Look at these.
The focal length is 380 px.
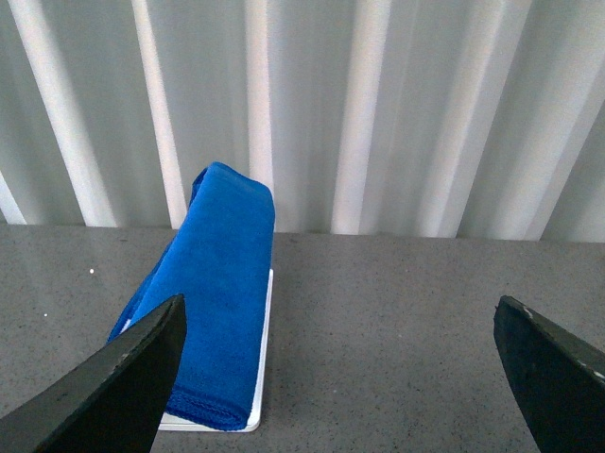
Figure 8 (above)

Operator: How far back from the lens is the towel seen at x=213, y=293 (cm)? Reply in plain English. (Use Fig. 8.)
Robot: It's 32.5 cm away.
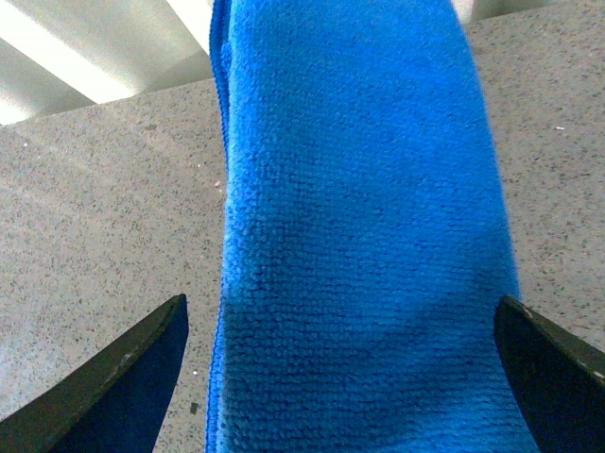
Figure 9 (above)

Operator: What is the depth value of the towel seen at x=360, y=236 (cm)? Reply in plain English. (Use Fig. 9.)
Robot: Close to 11.0 cm.
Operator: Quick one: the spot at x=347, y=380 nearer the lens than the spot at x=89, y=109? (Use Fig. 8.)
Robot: Yes.
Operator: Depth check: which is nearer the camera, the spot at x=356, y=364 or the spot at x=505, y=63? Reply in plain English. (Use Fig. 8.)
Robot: The spot at x=356, y=364, I think.
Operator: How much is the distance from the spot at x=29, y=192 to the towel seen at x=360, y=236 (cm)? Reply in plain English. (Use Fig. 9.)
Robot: Roughly 41.3 cm.
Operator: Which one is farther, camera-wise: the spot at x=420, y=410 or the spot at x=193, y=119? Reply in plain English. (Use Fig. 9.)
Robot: The spot at x=193, y=119 lies farther out.
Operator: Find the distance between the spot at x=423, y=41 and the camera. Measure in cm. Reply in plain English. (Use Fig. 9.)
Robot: Estimated at 14.6 cm.
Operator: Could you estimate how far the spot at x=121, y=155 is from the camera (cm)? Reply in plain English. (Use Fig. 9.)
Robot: It's about 36.3 cm away.
